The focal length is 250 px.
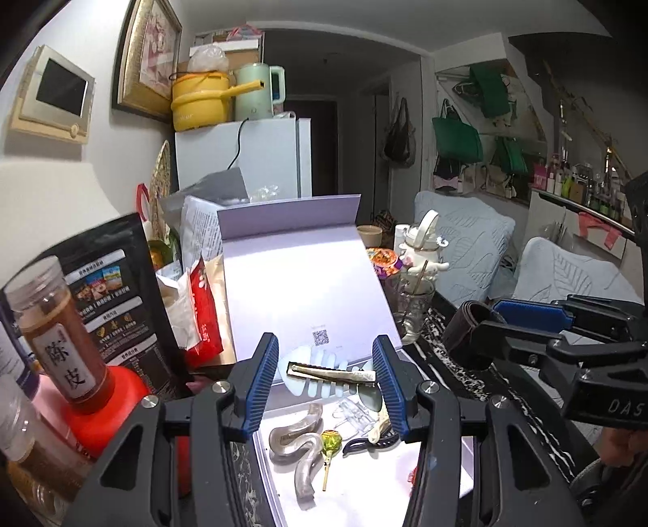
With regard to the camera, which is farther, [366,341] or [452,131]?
[452,131]

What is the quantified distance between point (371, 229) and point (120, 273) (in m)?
0.71

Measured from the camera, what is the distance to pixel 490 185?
186.0 centimetres

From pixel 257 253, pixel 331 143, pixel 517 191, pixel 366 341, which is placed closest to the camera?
pixel 366 341

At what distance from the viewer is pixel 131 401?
0.14 metres

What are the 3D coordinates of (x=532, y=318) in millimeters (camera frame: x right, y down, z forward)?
(134, 28, 115)

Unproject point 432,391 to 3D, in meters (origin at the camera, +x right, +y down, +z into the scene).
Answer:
(0.037, 0.040, 0.072)

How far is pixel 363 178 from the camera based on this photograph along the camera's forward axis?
124.72 inches

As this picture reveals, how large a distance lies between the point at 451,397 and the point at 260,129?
3.035 feet

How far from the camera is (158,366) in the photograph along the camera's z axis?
9.35 inches

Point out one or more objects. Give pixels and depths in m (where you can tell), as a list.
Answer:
- purple box lid (308, 292): 0.344 m
- amber spice jar (61, 337)

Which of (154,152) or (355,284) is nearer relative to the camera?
(355,284)

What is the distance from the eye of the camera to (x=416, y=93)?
1.52m

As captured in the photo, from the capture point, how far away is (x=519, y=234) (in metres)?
1.65

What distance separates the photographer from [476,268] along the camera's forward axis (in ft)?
2.13

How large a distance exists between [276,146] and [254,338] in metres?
0.75

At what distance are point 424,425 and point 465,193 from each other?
218.8 cm

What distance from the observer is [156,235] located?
0.42 metres
